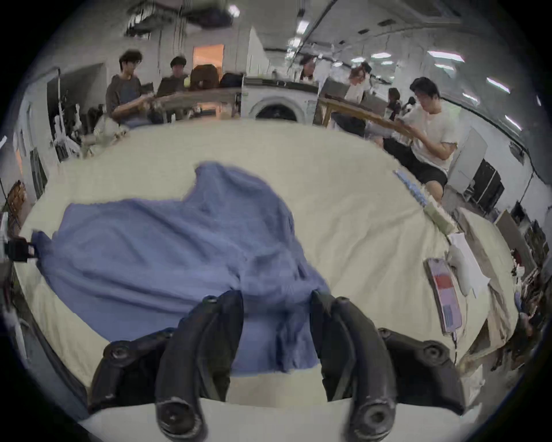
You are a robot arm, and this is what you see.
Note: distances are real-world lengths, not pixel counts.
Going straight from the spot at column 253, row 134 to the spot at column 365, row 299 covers 637 mm.
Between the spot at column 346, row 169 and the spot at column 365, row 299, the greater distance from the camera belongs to the spot at column 346, row 169.
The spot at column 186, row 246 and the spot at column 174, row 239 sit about 22 mm from each other.
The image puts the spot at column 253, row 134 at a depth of 584 mm.
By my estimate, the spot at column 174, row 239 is 197 mm from the camera.
